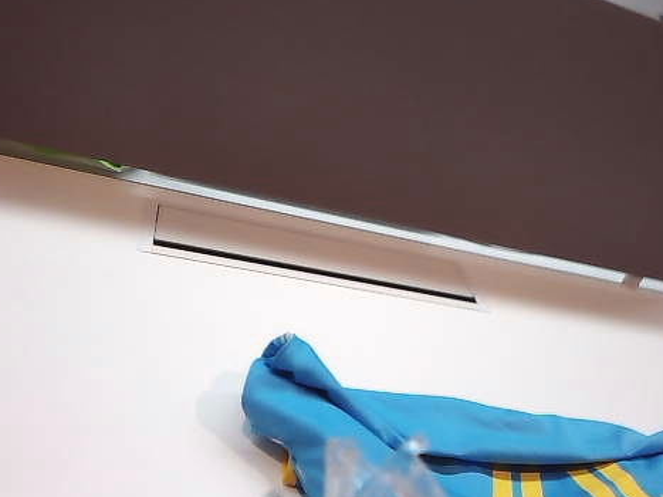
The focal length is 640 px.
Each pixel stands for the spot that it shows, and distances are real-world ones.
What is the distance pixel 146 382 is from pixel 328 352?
16.7 centimetres

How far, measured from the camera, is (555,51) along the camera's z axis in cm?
72.9

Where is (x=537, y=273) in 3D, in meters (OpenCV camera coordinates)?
(0.289, 0.035, 0.896)

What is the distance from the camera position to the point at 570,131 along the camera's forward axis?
0.788 meters

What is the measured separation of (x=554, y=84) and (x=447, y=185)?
0.169 meters

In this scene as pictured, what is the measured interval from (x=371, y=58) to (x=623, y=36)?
0.290m

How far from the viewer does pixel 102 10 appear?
0.647 metres

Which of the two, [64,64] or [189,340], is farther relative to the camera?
[64,64]

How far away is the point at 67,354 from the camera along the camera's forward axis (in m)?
0.476

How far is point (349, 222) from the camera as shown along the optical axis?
84.9 centimetres

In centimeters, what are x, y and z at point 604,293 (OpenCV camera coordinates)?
(38.9, 6.4, 90.8)

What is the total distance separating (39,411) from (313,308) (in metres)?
0.274

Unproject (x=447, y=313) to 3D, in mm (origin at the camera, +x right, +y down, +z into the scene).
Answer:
(130, 72, 712)

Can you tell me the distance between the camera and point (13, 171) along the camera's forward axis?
0.691 meters

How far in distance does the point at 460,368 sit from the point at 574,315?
264 mm

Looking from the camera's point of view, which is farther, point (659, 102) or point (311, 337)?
point (659, 102)

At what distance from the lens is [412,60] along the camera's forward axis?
71.3 cm

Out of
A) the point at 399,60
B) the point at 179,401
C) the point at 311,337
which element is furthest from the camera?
the point at 399,60

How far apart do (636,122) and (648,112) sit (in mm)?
17

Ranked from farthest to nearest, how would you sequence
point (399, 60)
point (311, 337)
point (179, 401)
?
point (399, 60) → point (311, 337) → point (179, 401)

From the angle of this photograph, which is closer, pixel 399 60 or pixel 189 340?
pixel 189 340

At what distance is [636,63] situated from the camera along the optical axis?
2.459 feet

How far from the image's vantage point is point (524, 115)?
76.8 centimetres
